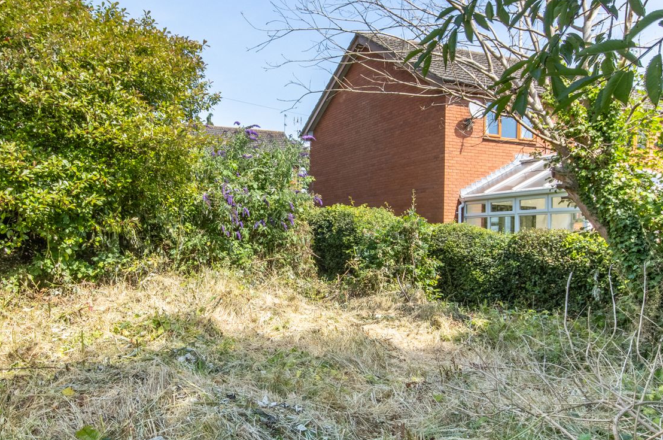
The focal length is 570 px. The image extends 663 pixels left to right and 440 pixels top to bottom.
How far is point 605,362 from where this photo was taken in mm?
4926

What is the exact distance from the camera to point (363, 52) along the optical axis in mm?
9299

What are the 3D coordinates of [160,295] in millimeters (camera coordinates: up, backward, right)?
(-993, -7212, -2257)

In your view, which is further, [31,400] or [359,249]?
[359,249]

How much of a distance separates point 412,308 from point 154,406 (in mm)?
5326

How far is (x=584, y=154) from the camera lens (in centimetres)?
663

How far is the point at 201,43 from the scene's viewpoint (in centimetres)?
871

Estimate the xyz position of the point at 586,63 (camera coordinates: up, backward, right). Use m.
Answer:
(0.54, -2.10, 0.88)

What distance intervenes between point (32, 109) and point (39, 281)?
7.61ft

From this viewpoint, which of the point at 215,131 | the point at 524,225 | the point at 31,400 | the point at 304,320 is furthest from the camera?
the point at 215,131

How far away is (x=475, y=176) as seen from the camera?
1509cm

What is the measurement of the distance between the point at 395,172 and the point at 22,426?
13658mm

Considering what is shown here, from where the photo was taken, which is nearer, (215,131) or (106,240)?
(106,240)

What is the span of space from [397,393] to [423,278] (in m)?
4.93

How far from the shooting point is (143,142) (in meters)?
7.13

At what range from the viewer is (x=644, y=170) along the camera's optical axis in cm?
618

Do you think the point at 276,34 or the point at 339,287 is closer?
the point at 276,34

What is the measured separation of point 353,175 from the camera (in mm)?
18006

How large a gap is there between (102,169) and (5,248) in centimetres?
176

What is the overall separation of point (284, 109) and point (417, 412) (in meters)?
5.06

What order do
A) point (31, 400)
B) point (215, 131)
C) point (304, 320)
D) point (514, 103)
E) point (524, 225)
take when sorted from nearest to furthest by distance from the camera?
point (514, 103), point (31, 400), point (304, 320), point (524, 225), point (215, 131)

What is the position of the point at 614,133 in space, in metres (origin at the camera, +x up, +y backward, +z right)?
(0.90, -6.36, 2.96)

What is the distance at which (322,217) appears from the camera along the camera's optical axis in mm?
10732
